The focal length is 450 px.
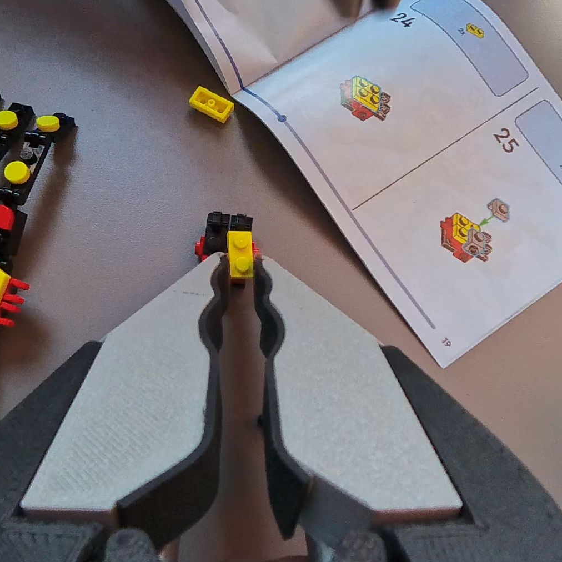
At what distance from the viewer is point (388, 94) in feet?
0.60

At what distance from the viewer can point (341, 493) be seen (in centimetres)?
6.5

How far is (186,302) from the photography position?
10.7cm

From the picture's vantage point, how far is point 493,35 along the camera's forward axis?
19.1 cm

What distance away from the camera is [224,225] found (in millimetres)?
157

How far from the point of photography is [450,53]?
0.617 feet

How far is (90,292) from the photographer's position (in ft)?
0.52

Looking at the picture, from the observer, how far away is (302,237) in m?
0.17

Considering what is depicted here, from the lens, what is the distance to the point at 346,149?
0.575 feet

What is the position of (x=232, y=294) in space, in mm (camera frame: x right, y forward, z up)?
(-19, 162, -5)

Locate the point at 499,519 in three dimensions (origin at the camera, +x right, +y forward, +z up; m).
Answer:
(0.030, 0.065, -0.034)

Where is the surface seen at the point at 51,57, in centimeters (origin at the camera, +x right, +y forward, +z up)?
(-9.7, 18.3, 9.3)
